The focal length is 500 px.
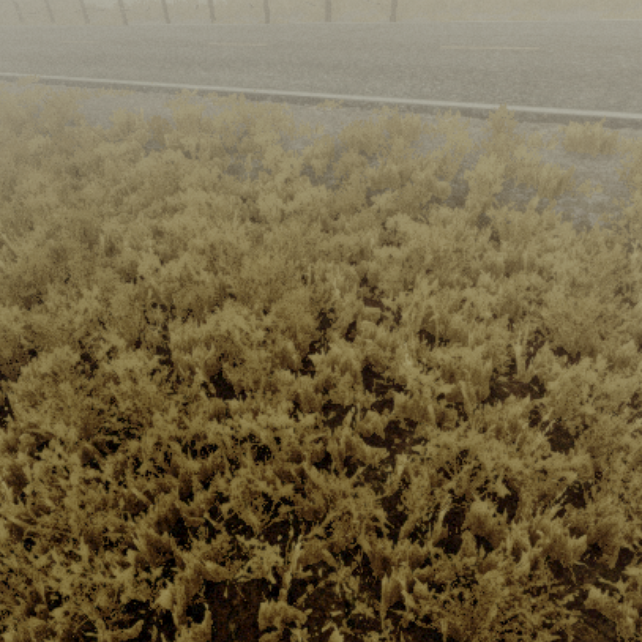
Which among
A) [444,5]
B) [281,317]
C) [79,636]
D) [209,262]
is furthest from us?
[444,5]

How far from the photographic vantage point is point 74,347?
18.1 feet

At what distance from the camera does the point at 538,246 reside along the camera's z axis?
6.21 meters

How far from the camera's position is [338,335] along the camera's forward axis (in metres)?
5.12

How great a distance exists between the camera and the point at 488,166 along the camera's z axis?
278 inches

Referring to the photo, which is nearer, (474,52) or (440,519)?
(440,519)

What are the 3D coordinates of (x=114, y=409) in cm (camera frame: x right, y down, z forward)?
(-184, 79, 425)

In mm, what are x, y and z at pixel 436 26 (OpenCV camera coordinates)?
(3151, -8246, 15991)

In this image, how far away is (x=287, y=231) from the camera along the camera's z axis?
6355mm

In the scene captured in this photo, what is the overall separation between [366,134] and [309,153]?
1000 millimetres

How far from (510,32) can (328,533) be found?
1451cm

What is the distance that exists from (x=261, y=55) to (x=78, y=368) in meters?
12.3

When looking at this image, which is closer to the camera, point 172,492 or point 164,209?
point 172,492

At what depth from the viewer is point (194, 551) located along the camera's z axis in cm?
322

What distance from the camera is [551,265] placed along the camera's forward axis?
6.44 meters

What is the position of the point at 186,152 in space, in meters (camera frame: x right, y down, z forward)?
(-2.65, -3.21, 10.07)

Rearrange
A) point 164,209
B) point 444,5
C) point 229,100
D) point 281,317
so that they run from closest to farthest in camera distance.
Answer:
point 281,317
point 164,209
point 229,100
point 444,5

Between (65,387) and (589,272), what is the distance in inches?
218

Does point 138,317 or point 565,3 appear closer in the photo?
point 138,317

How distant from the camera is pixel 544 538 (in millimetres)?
3317

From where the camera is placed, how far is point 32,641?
291cm

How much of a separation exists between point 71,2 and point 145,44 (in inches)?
571

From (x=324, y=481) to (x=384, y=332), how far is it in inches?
72.9
